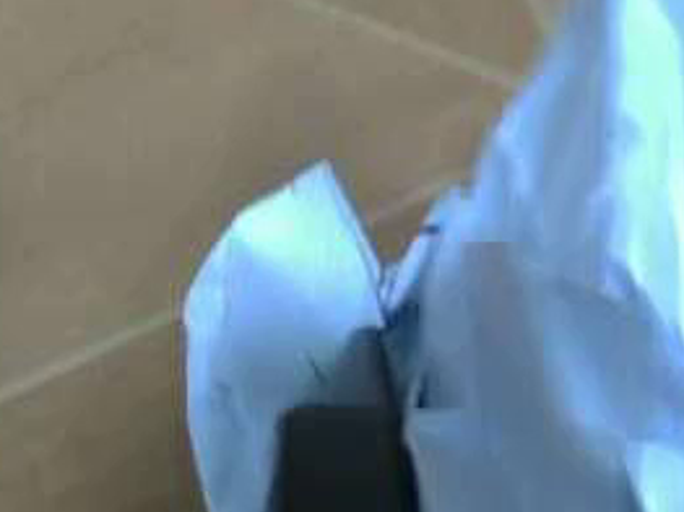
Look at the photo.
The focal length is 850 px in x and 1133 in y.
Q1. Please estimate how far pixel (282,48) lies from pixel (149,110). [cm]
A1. They're about 3.1 cm apart.

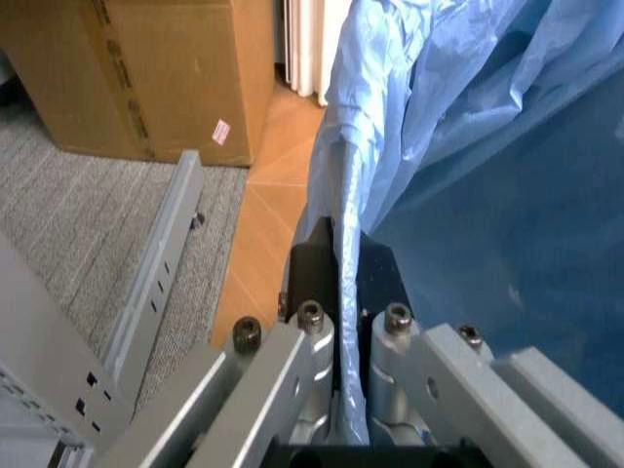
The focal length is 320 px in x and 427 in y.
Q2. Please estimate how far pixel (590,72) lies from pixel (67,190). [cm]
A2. They're about 90.6 cm apart.

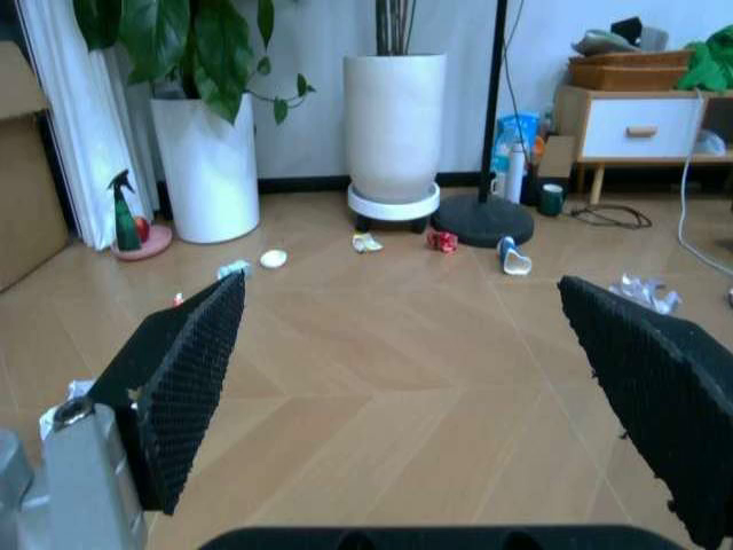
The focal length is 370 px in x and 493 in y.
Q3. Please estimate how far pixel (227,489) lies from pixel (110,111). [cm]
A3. They're about 122.9 cm apart.

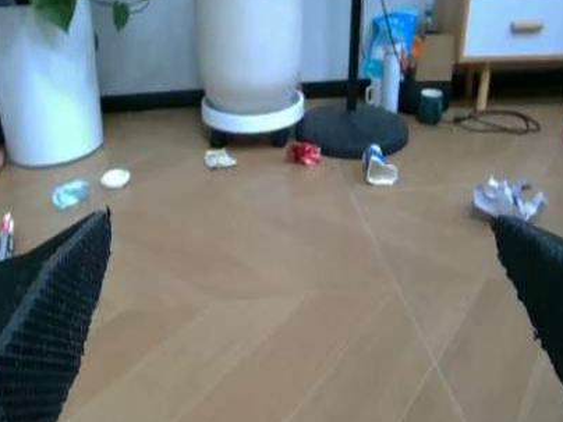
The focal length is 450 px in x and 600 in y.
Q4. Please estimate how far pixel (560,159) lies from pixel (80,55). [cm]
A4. They're about 166.0 cm apart.

